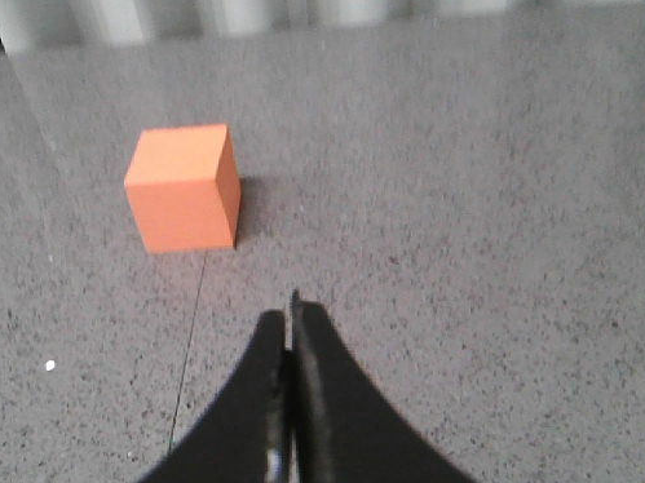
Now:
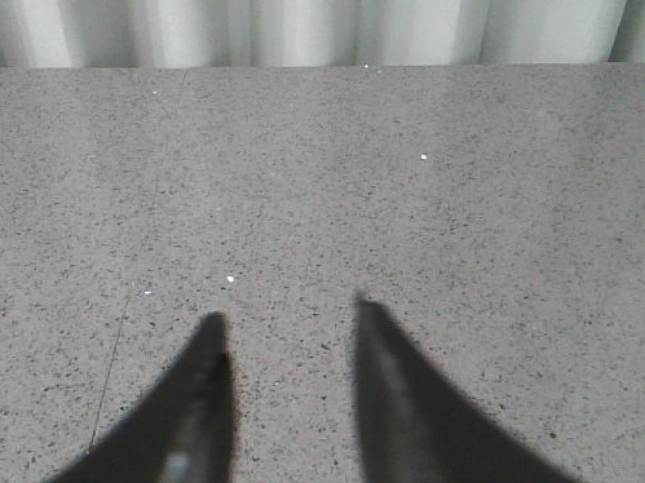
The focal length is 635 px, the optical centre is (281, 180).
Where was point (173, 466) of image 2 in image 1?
on the gripper
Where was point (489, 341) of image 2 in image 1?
[553, 250]
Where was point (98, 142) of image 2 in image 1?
[174, 103]
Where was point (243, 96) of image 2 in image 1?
[304, 51]
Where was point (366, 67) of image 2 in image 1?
[422, 16]
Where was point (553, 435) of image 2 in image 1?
[619, 327]
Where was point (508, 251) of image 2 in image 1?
[570, 170]
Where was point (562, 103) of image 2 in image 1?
[624, 31]
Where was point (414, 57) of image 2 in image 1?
[469, 1]
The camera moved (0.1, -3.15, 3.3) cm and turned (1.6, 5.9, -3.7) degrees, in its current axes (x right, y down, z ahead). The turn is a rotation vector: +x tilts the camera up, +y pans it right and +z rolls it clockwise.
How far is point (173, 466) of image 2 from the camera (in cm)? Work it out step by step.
Match in image 1: it moves with the camera, so can't triangulate
Estimated depth ≈ 6.8 cm
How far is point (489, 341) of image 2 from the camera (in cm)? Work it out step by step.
Match in image 1: (553, 250)
Lens distortion: small
Corrected for the turn = (553, 250) rotated by (-1.6, -5.9, 3.7) degrees = (474, 280)
Parallax in y = 280 − 341 = -61 px
Pixels from centre = 280 − 180 = 100 px
Depth = (focal length × move down − pixels from centre × move ahead) ÷ parallax = (635 × (-3.15) − 100 × 3.3) ÷ (-61) = (-2000.25 − 330) ÷ (-61) = -2330.25 ÷ (-61) = 38.2 cm
